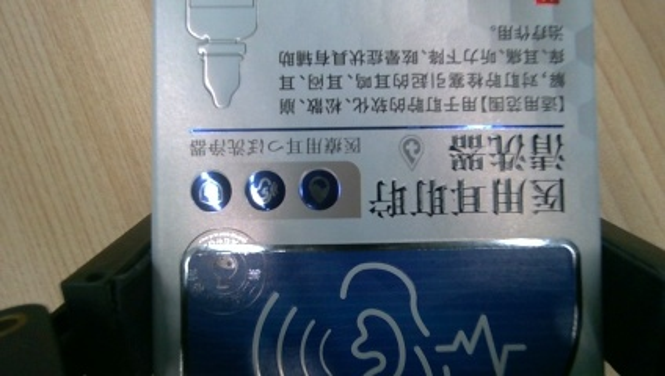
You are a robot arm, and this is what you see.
How far apart, point to point, are the point at 93,138 and the point at 646,94, in millimeters? Reply in plain English.
=> The point at 93,138 and the point at 646,94 are 169 mm apart.
How far is the point at 83,215 from me, looking through this camera, in millimeters? Reply in plain English.
=> The distance between the lens and the point at 83,215 is 103 mm.
So how far away from us is the point at 656,146 in this picture, in millimeters? Reply in plain English.
=> Judging by eye, the point at 656,146 is 102 mm from the camera.
For this image, determine the depth of the point at 79,69. Use millimeters. Reply in plain English.
=> The point at 79,69 lies at roughly 104 mm from the camera.
What is the distance between the point at 656,146 and the point at 79,69, measured point to point, in millimeters? Reply in plain English.
=> The point at 79,69 lies at a distance from the point at 656,146 of about 177 mm.
How far into the scene is the point at 648,44, counting from the camera, in millimeters? Reply in plain English.
=> The distance from the camera to the point at 648,44 comes out to 103 mm.
What distance separates the point at 648,44 from the point at 21,30, in millimeters? Reply in plain English.
=> The real-world distance between the point at 648,44 and the point at 21,30 is approximately 191 mm.
Determine whether the point at 21,30 is positioned at a distance of less than 52 mm from the camera. Write 1 for yes and 0 for no.
=> 0
